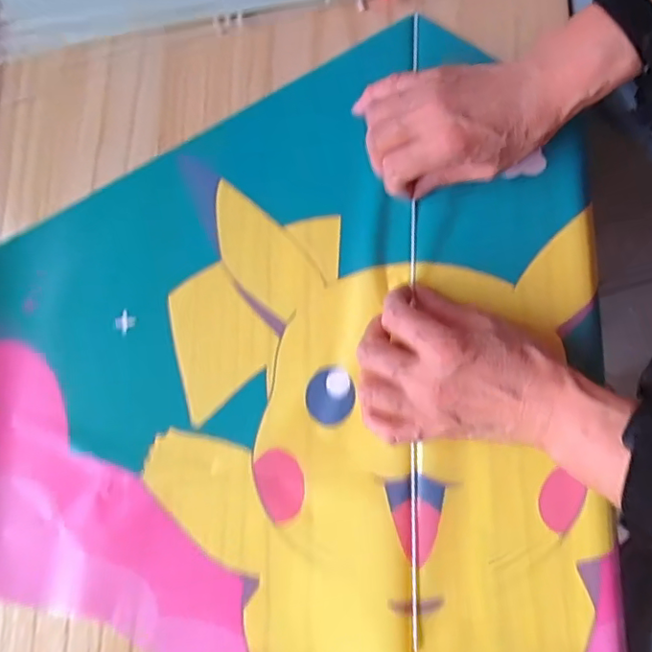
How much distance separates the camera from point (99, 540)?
0.410m

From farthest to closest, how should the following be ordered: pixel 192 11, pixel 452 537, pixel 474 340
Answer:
pixel 192 11
pixel 452 537
pixel 474 340

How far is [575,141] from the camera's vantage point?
36.2 centimetres

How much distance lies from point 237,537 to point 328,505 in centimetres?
6.0

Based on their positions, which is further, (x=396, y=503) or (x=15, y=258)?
(x=15, y=258)

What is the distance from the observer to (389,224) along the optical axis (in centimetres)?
39.1

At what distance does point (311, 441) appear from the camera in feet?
1.287

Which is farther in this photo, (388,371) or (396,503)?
(396,503)

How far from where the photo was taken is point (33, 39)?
43.4 cm

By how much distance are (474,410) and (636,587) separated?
218 mm

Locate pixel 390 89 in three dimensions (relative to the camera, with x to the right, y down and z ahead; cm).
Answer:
(4.4, -16.0, 36.0)

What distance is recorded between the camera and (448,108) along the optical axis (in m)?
0.315

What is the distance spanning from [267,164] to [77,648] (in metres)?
0.328

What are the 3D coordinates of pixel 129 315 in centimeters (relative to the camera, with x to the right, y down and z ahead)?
(-12.7, -1.2, 41.4)

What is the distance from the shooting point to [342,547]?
383mm

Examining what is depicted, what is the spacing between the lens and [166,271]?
1.352 ft

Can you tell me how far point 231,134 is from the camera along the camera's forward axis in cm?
40.6

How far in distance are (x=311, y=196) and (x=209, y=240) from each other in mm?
76

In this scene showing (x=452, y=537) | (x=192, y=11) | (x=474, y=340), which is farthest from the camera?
(x=192, y=11)

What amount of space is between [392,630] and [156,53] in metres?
0.422

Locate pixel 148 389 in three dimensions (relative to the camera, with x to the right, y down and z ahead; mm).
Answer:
(-113, 37, 415)

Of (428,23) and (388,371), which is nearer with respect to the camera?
(388,371)

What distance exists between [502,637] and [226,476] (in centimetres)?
19.8
